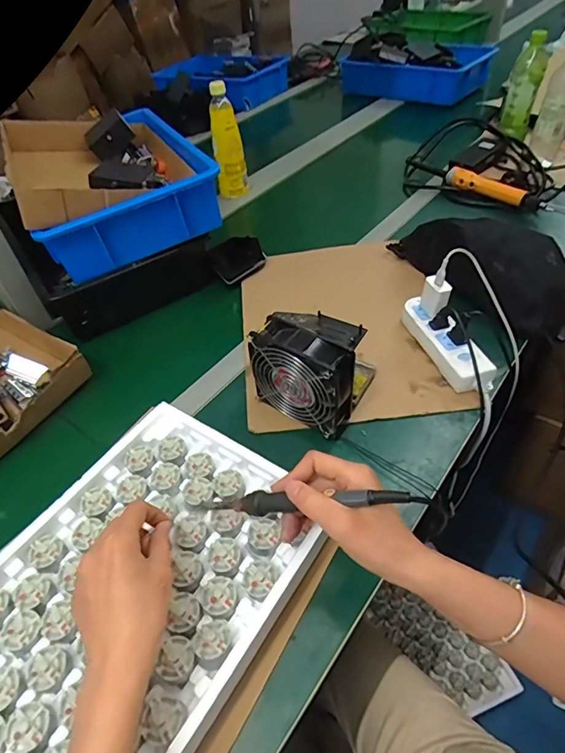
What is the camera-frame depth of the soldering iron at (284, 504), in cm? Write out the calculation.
Opposite edges: (202, 504), (431, 501)
True span parallel to the image plane: about 19.6 cm
Span in pixels = sqrt((431 - 202)^2 + (504 - 501)^2) = 229 px
Focal length: about 450 px
Distance from the camera = focal length * true span / span in pixels = 450 * 19.6 / 229 = 38.5 cm
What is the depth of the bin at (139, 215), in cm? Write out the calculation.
Opposite edges: (189, 142), (75, 284)
True span parallel to the image plane: about 31.2 cm
Span in pixels = sqrt((189 - 75)^2 + (284 - 142)^2) = 182 px
Distance from the camera = focal length * true span / span in pixels = 450 * 31.2 / 182 = 77.1 cm
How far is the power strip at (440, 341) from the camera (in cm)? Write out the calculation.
Opposite edges: (407, 300), (485, 387)
True span parallel to the image plane: about 16.2 cm
Span in pixels = sqrt((485 - 407)^2 + (387 - 300)^2) = 117 px
Distance from the camera = focal length * true span / span in pixels = 450 * 16.2 / 117 = 62.3 cm
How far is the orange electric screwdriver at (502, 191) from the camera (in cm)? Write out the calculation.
Opposite edges: (446, 173), (547, 207)
True span parallel to the image plane: about 21.2 cm
Span in pixels = sqrt((547 - 446)^2 + (207 - 173)^2) = 107 px
Distance from the camera = focal length * true span / span in pixels = 450 * 21.2 / 107 = 89.2 cm
